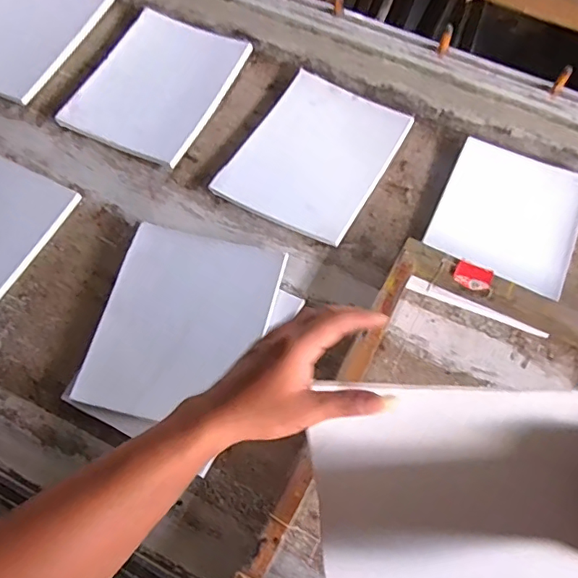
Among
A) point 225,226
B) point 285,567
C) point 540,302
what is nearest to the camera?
point 285,567

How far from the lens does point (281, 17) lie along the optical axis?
3.069 ft

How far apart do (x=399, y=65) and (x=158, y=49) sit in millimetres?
398

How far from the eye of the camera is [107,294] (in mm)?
708

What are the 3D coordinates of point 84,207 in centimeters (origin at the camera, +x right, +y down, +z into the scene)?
(-30.6, -11.9, 78.7)

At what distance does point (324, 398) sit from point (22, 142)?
701 mm

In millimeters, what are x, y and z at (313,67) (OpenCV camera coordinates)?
(41, -364, 895)

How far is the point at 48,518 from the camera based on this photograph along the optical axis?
0.353 meters

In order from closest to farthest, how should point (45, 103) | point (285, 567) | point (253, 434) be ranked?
point (253, 434), point (285, 567), point (45, 103)

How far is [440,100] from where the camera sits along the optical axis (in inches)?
34.16

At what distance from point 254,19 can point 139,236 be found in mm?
464

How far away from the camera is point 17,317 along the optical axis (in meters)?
0.715

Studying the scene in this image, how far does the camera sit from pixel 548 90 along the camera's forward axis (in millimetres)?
829

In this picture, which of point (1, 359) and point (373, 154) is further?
point (373, 154)

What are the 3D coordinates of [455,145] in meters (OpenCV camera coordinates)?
(0.258, -0.219, 0.822)

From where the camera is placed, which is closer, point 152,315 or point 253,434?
point 253,434

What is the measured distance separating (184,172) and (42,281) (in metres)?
0.265

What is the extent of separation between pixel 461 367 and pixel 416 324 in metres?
0.083

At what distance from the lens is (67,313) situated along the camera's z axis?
0.715 m

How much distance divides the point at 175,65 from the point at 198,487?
0.665 metres

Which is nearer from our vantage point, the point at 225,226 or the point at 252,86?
the point at 225,226

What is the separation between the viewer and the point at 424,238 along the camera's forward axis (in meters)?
0.760

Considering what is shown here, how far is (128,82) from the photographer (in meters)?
0.871
